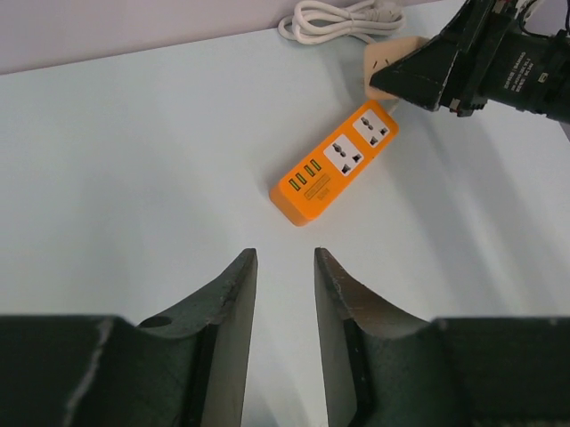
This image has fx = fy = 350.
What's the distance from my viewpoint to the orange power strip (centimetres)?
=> 34.2
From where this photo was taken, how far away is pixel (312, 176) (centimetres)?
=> 33.3
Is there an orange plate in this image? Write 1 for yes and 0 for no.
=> 0
